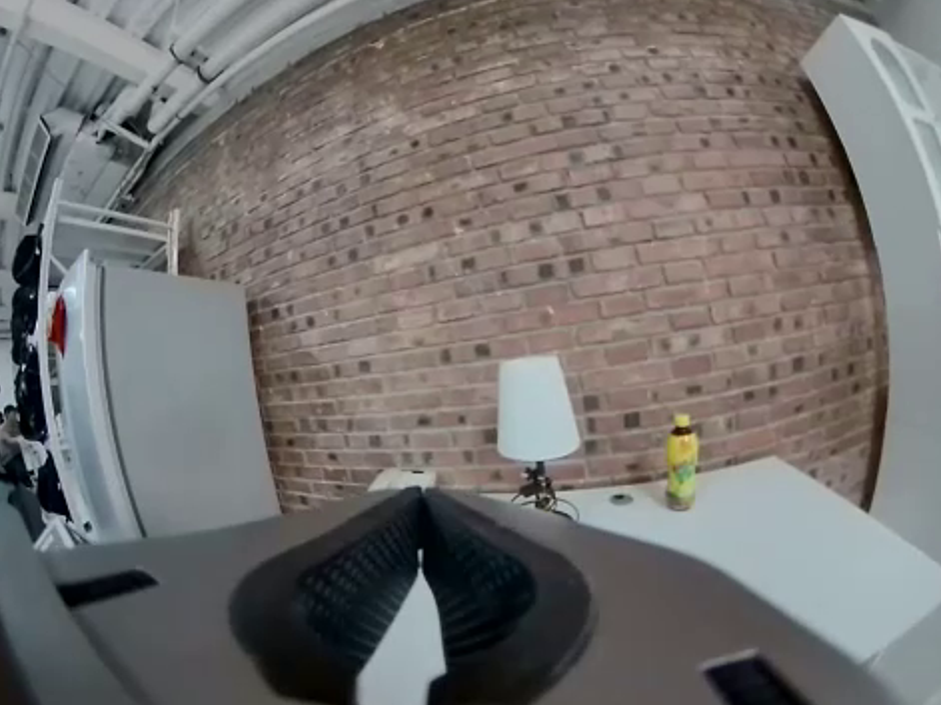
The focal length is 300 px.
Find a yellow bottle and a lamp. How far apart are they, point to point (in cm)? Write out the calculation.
Yellow bottle: pixel (684, 442), depth ~ 48.7 cm
Lamp: pixel (536, 418), depth ~ 50.3 cm
Difference across the image ~ 33.9 cm
Depth difference = 50.3 - 48.7 = 1.6 cm
Straight-line distance = sqrt(difference across the image**2 + depth difference**2) = sqrt(33.9**2 + 1.6**2) = 33.9 cm
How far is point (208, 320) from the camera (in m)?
0.83
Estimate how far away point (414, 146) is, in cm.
84.9
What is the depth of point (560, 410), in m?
0.50
